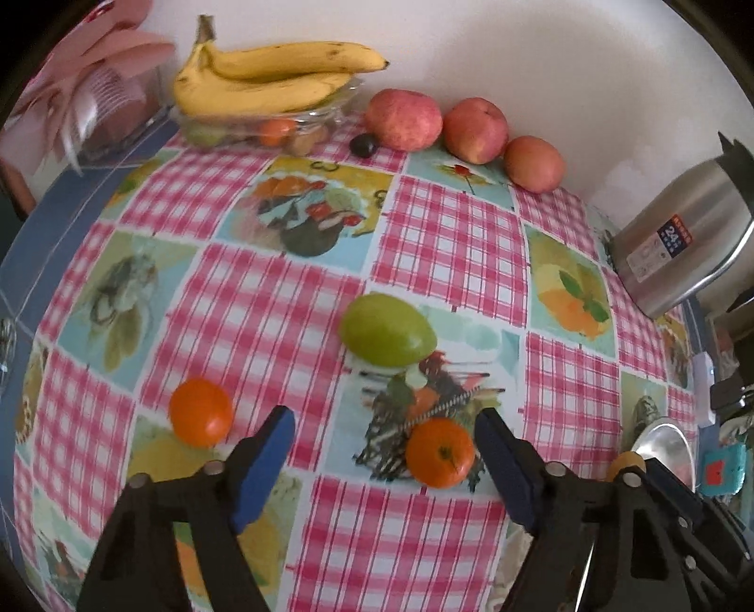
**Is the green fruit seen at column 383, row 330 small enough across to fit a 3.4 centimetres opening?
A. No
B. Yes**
A. No

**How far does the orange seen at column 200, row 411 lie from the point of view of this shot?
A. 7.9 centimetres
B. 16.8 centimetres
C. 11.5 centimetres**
C. 11.5 centimetres

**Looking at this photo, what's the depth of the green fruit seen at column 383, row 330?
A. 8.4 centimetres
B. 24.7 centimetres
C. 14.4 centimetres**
C. 14.4 centimetres

